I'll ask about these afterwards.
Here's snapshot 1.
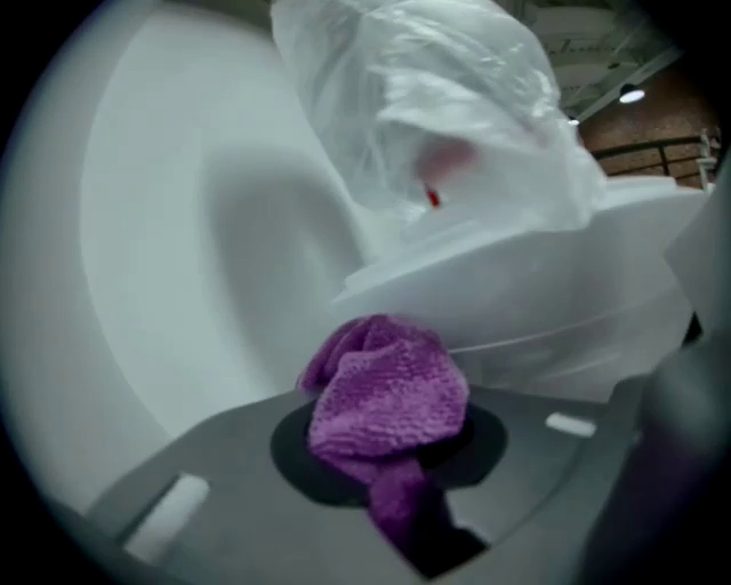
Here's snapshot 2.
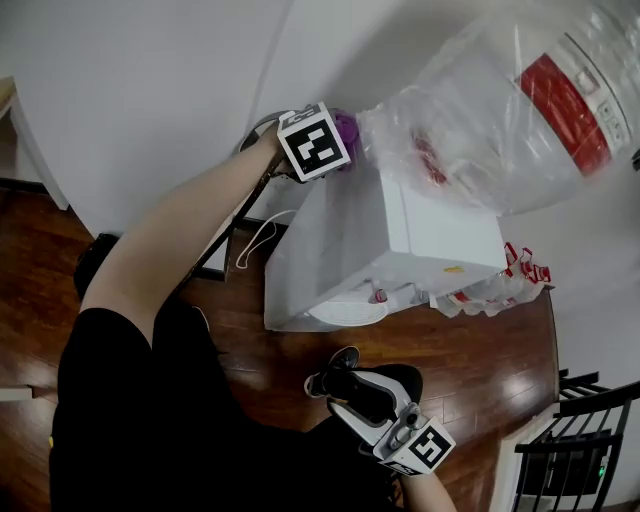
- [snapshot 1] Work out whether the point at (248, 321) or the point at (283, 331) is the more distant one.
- The more distant is the point at (283, 331).
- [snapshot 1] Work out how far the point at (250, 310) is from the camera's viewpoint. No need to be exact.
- Estimated at 18 cm.
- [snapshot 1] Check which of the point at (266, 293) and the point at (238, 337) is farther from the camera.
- The point at (266, 293) is the more distant one.
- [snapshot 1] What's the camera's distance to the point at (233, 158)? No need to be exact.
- Its depth is about 18 cm.
